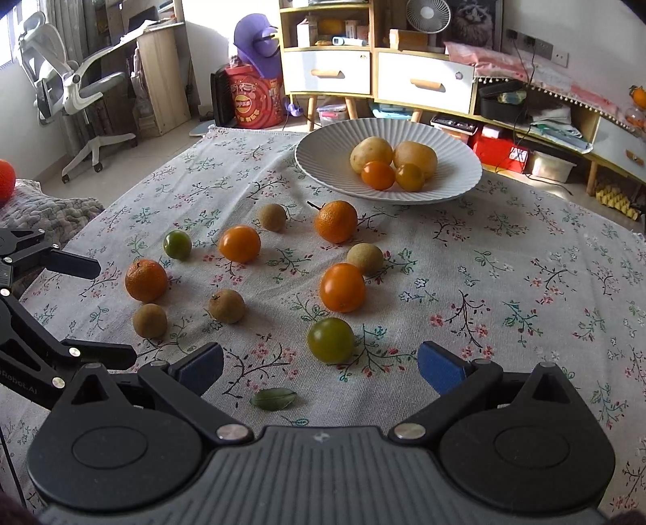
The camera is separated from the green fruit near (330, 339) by 18 cm.
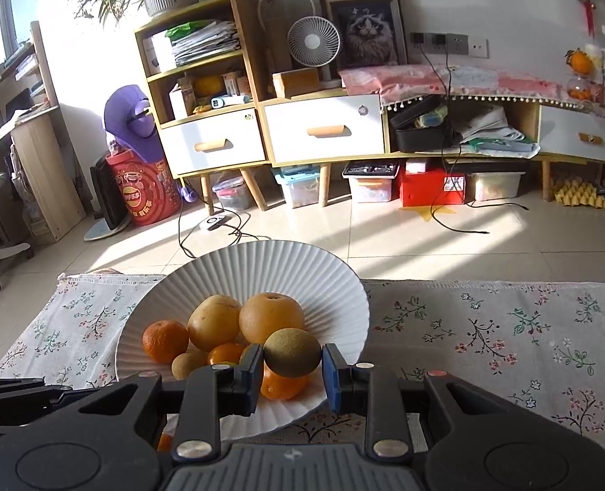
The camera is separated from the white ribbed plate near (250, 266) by 32 cm.
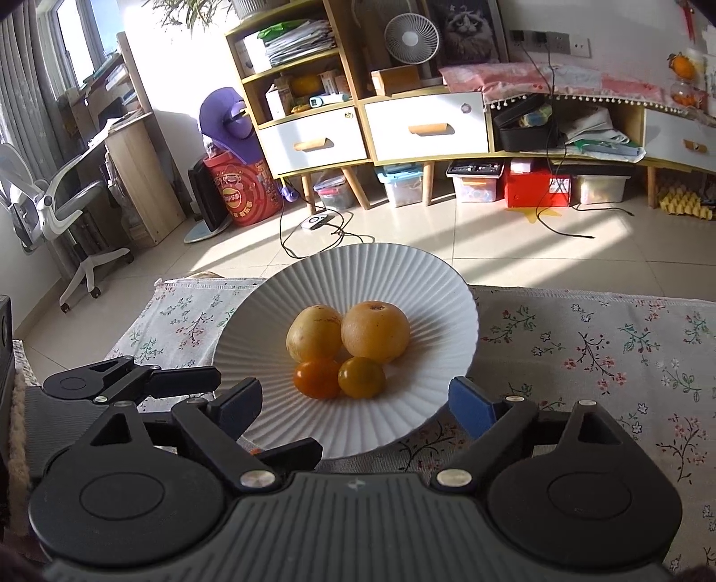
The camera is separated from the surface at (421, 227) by 102 cm.
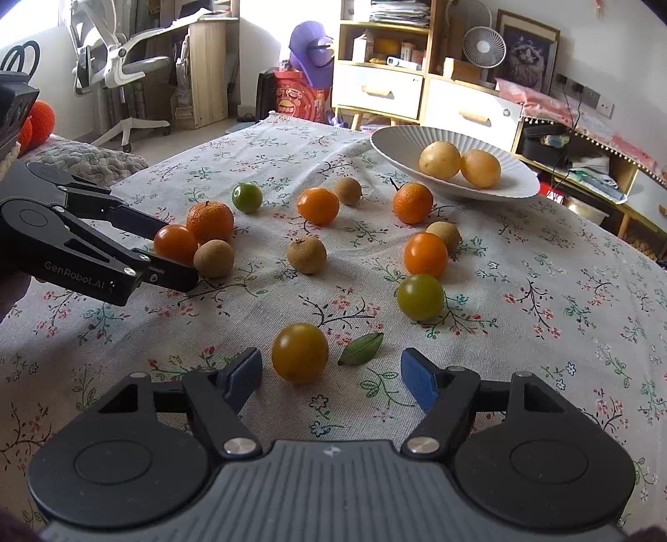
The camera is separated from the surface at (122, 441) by 5 cm.
